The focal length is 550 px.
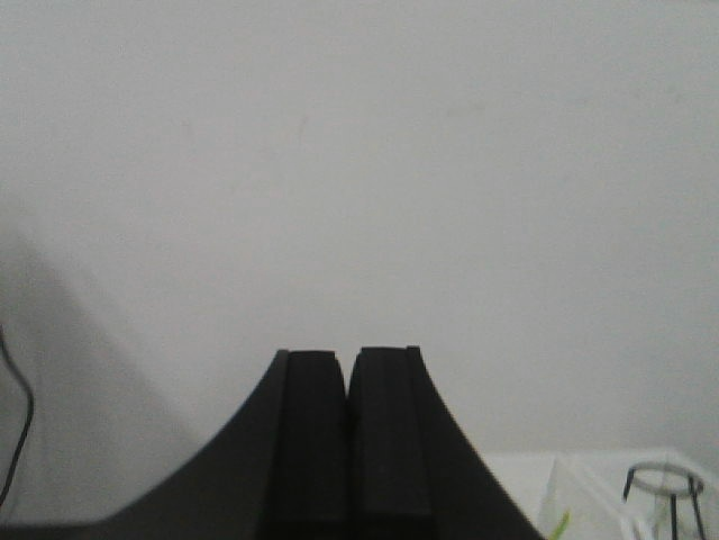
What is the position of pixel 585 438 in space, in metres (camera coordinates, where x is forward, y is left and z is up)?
(0.879, -0.376, -0.299)

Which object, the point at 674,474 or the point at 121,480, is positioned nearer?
the point at 674,474

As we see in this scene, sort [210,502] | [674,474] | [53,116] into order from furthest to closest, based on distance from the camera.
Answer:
[53,116] > [674,474] > [210,502]

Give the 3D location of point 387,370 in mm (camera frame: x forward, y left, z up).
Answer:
(102, -7, -22)

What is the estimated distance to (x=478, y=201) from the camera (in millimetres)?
849

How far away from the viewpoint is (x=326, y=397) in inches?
3.86

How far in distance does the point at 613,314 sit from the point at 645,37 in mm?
418

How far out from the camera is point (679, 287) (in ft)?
2.841

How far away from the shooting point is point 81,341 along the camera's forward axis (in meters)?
0.853

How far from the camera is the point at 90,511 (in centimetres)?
87.3

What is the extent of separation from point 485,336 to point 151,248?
531 millimetres

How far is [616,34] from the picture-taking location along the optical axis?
82.8cm

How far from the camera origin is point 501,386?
871mm

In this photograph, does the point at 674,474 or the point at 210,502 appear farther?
the point at 674,474

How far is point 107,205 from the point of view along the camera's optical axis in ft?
2.758

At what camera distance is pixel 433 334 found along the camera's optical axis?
86.3cm

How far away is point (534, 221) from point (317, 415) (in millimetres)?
817

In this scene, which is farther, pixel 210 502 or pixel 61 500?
pixel 61 500

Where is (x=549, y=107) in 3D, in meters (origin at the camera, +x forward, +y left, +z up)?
(0.841, -0.307, 0.211)

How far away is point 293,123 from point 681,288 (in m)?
0.648

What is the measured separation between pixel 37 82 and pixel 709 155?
3.316ft

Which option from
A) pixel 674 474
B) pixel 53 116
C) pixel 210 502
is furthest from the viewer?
pixel 53 116

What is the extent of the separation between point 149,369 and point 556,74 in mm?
760
